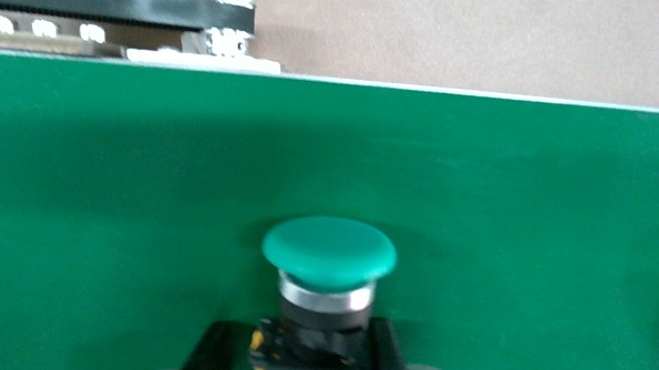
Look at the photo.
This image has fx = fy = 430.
### how much distance between gripper fingers and the green-capped button located at (327, 249)
[mm]
61 millimetres

